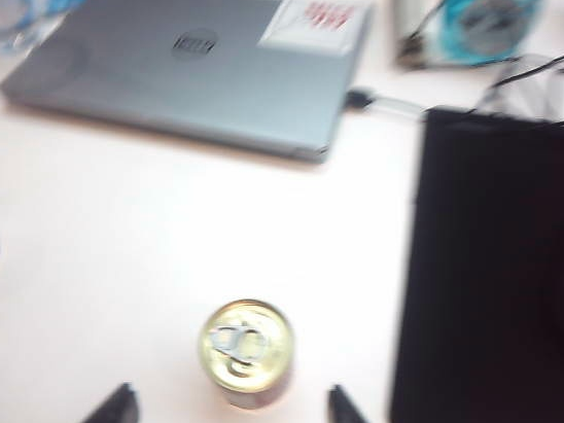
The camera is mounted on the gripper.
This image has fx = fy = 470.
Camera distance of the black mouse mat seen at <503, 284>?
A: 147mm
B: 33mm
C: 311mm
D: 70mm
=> C
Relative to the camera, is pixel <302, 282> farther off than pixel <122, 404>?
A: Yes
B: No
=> A
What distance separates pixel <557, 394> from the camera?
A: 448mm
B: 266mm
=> B
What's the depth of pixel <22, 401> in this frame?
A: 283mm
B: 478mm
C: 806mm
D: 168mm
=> A
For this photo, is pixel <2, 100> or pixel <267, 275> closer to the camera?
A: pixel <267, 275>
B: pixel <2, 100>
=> A
